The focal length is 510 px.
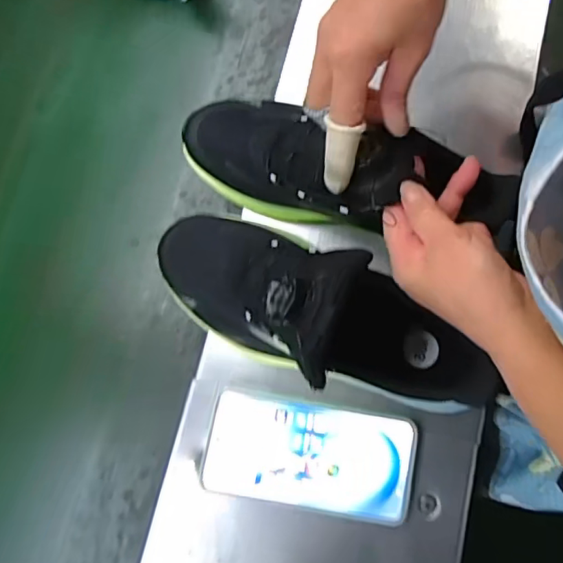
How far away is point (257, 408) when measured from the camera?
43.6cm

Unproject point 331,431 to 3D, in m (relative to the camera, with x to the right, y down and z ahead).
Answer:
(0.044, 0.114, 0.425)

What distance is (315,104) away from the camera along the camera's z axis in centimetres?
30.6

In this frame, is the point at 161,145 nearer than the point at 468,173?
No

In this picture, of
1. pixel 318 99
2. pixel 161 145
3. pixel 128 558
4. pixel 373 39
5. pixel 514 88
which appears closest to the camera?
pixel 373 39

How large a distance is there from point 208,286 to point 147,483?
185 millimetres

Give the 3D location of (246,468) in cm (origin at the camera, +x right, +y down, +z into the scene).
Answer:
(-1.9, 13.9, 43.7)

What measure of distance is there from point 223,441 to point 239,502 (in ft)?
0.154

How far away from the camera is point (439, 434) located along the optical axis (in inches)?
16.30

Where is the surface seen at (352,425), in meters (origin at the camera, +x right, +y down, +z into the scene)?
(0.061, 0.110, 0.422)

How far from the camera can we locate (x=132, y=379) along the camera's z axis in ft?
2.738

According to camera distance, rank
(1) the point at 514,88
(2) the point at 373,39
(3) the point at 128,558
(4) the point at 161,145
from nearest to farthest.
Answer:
(2) the point at 373,39 → (1) the point at 514,88 → (3) the point at 128,558 → (4) the point at 161,145

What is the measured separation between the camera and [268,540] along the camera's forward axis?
0.432 m

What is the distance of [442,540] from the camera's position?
412 mm

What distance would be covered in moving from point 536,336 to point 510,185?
11.5cm

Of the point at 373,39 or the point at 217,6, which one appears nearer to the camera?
the point at 373,39

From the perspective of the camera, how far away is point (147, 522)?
1.573ft

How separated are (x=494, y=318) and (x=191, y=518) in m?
0.306

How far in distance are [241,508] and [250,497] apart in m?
0.011

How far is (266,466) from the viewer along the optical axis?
43.4cm

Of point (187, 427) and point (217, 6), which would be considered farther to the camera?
point (217, 6)

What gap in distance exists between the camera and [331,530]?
424 mm

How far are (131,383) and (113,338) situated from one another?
83mm
